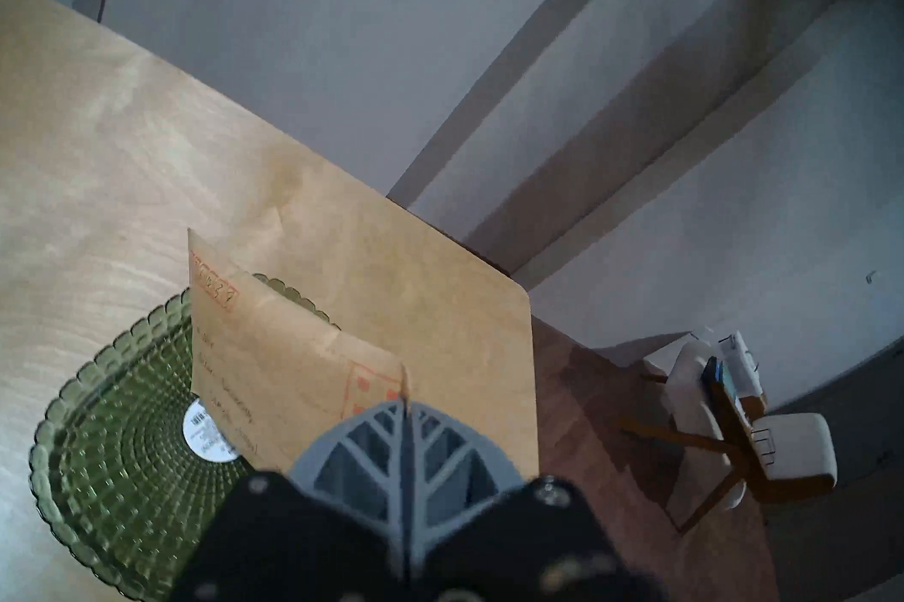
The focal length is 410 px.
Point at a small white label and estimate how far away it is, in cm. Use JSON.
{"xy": [204, 438], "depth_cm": 24.7}
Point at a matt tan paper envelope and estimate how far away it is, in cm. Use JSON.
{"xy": [276, 374], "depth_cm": 17.0}
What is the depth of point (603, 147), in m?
1.53
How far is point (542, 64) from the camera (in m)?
1.35
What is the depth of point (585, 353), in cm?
200.6
